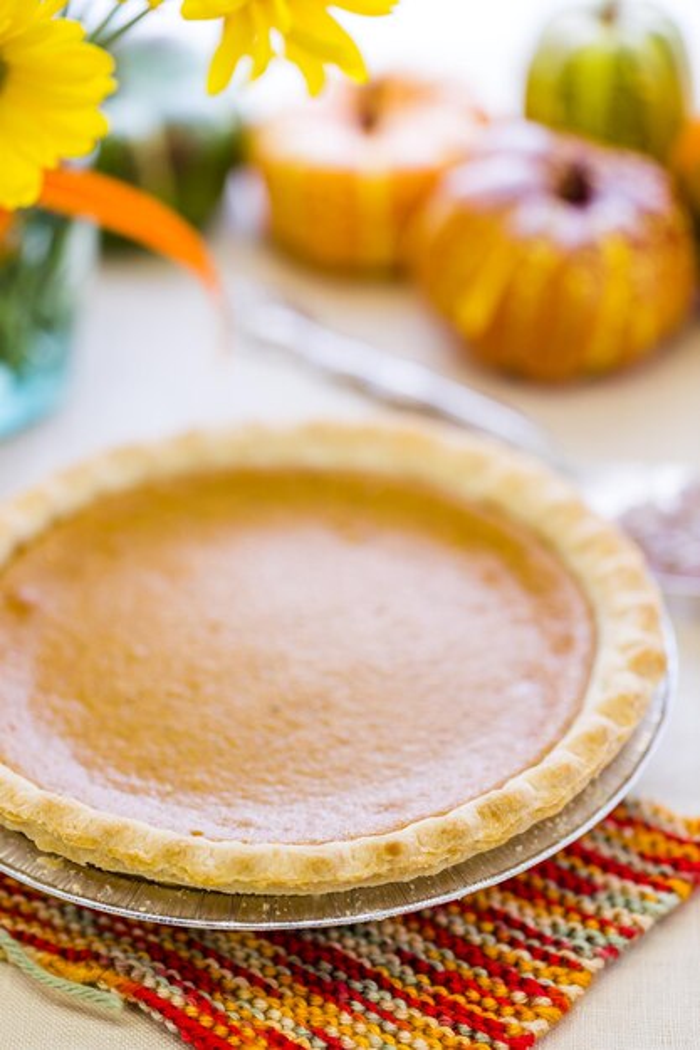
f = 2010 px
real length of the pale orange gourd near [360, 166]: 10.9 centimeters
width of the small decorative pumpkin near [556, 254] in scene: 11.8 centimeters
the small decorative pumpkin near [556, 254] → the pale orange gourd near [360, 166] length: 11.4 centimeters
viewer distance to the pale orange gourd near [360, 166]: 89.7 centimeters
